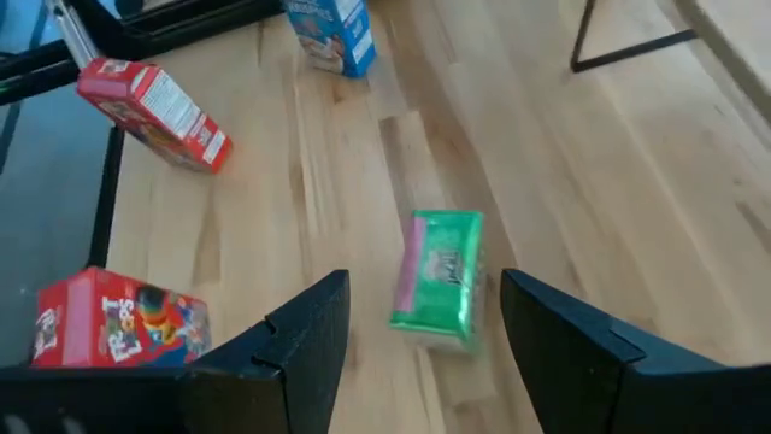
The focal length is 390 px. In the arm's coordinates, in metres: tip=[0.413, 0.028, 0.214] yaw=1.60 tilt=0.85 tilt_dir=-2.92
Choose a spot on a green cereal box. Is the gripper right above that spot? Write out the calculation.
Green cereal box: pixel (437, 306)
Where the gripper would land: (458, 343)
Error right in the image ≈ -0.008 m
Error up in the image ≈ 0.017 m
Image right, in the arm's axes = (cos(yaw), sin(yaw)) = (cos(1.60), sin(1.60)) = (-0.029, 1.000)
Image up, in the arm's axes = (-sin(yaw), cos(yaw)) = (-1.000, -0.029)
Move = error right × image right + error up × image up = -0.008 × (-0.029, 1.000) + 0.017 × (-1.000, -0.029) = (-0.017, -0.008) m
New position = tip + move = (0.413, 0.028) + (-0.017, -0.008) = (0.396, 0.020) m
Distance to move = √((-0.017)² + (-0.008)²) = 0.019 m
Lined up (within 0.02 m)? 0.019 < 0.02, so yes
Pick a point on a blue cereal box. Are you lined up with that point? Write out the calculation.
Blue cereal box: pixel (330, 22)
Where the gripper would land: (458, 343)
Error right in the image ≈ -0.102 m
Error up in the image ≈ 0.312 m
Image right, in the arm's axes = (cos(yaw), sin(yaw)) = (cos(1.60), sin(1.60)) = (-0.029, 1.000)
Image up, in the arm's axes = (-sin(yaw), cos(yaw)) = (-1.000, -0.029)
Move = error right × image right + error up × image up = -0.102 × (-0.029, 1.000) + 0.312 × (-1.000, -0.029) = (-0.309, -0.111) m
New position = tip + move = (0.413, 0.028) + (-0.309, -0.111) = (0.104, -0.083) m
Distance to move = √((-0.309)² + (-0.111)²) = 0.328 m
Lined up (within 0.02 m)? 0.328 ≥ 0.02, so no
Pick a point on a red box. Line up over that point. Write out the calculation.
Red box: pixel (133, 91)
Where the gripper would land: (458, 343)
Error right in the image ≈ -0.253 m
Error up in the image ≈ 0.209 m
Image right, in the arm's axes = (cos(yaw), sin(yaw)) = (cos(1.60), sin(1.60)) = (-0.029, 1.000)
Image up, in the arm's axes = (-sin(yaw), cos(yaw)) = (-1.000, -0.029)
Move = error right × image right + error up × image up = -0.253 × (-0.029, 1.000) + 0.209 × (-1.000, -0.029) = (-0.202, -0.259) m
New position = tip + move = (0.413, 0.028) + (-0.202, -0.259) = (0.211, -0.231) m
Distance to move = √((-0.202)² + (-0.259)²) = 0.328 m
Lined up already (within 0.02 m)? 0.328 ≥ 0.02, so no
